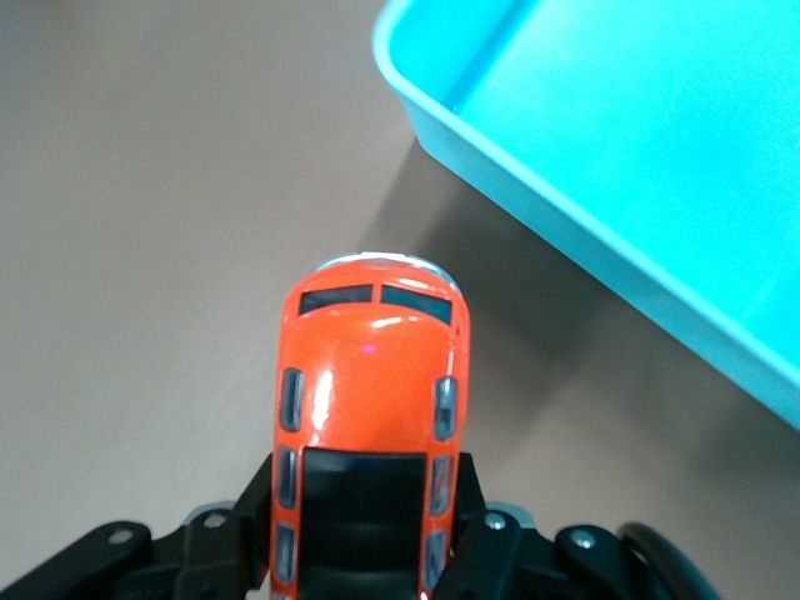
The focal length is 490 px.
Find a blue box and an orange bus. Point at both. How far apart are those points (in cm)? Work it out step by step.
Blue box: at (631, 128), depth ≈ 22.6 cm
Orange bus: at (373, 356), depth ≈ 10.7 cm
Offset across the image ≈ 14.8 cm
Depth offset = 22.6 - 10.7 = 11.9 cm
Total distance = sqrt(offset across the image^2 + depth offset^2) = sqrt(14.8^2 + 11.9^2) = 19.0 cm
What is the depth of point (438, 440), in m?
0.11
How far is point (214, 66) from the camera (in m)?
0.24
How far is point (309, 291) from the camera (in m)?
0.12
